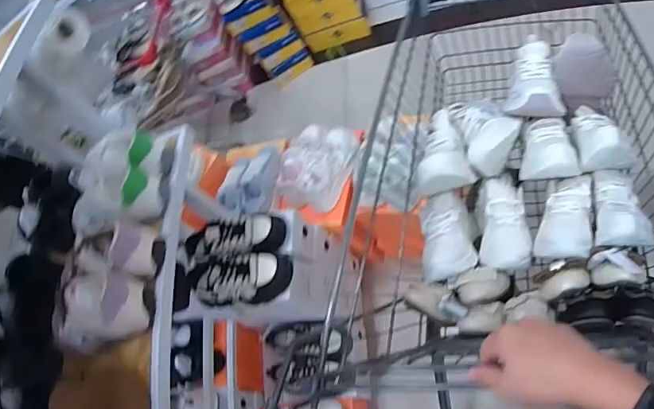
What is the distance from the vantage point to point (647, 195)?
661mm

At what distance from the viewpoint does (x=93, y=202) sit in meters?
0.770

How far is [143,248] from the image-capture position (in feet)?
2.298

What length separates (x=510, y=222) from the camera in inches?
29.42

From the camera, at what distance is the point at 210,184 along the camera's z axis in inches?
52.48

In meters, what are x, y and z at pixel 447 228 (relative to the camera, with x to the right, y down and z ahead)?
(0.195, 0.038, 0.780)

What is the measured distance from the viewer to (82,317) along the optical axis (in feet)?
2.147

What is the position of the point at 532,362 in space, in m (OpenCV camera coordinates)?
(0.148, 0.115, 0.320)

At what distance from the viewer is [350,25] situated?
1943 millimetres

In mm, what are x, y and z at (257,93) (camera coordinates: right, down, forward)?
(-310, -469, 2040)

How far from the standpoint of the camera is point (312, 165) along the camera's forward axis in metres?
1.220

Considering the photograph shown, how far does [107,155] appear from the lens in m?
0.795

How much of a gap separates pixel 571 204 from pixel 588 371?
1.528ft

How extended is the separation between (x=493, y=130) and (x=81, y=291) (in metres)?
0.702
